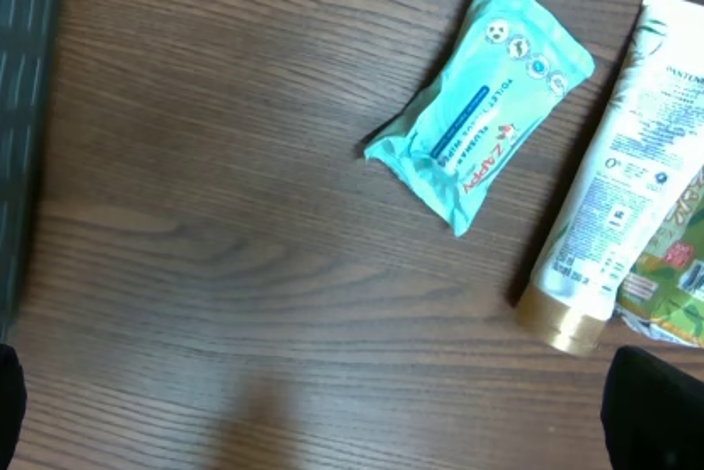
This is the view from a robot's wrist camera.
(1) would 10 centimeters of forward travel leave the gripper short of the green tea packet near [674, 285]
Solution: yes
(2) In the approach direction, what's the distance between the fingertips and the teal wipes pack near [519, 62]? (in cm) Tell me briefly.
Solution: Something like 23.2 centimeters.
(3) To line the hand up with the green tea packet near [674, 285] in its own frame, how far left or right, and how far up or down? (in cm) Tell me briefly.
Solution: Move 20.4 centimeters to the right and 11.2 centimeters down.
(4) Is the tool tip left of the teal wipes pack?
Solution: yes
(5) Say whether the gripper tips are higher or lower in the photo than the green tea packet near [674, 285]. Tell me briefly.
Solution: The gripper tips are lower in the photo.
